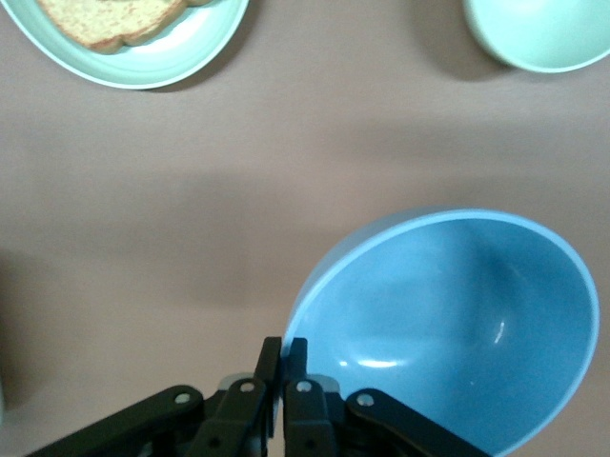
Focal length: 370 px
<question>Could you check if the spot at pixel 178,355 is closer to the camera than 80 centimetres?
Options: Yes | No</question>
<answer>Yes</answer>
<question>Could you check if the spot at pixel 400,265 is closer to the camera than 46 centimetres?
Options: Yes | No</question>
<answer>Yes</answer>
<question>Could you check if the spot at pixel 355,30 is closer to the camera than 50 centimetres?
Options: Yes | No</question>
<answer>Yes</answer>
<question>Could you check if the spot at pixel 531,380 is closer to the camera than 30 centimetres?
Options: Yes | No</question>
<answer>Yes</answer>
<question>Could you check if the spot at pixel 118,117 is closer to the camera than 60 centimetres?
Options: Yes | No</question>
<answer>Yes</answer>
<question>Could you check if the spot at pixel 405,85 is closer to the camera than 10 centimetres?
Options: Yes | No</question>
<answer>No</answer>
